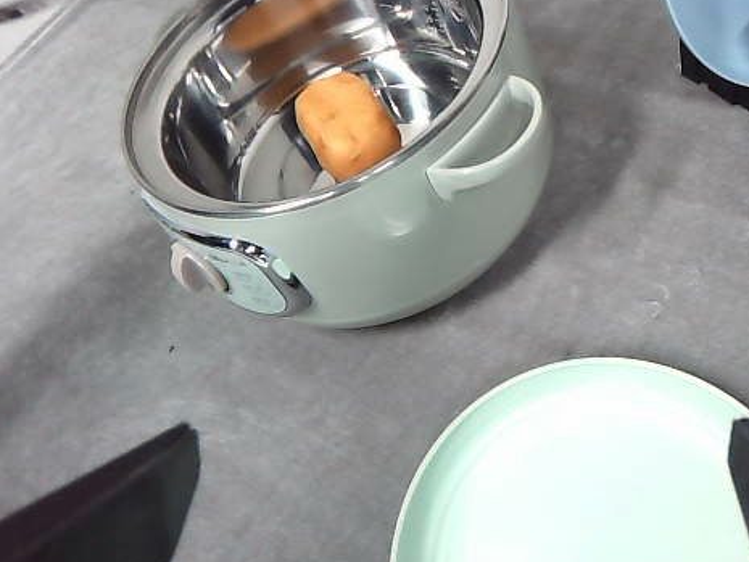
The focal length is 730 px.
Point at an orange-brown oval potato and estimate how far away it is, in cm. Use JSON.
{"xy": [350, 126], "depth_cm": 43.6}
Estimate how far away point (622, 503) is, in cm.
35.7
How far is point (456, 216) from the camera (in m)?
0.389
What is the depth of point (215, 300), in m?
0.520
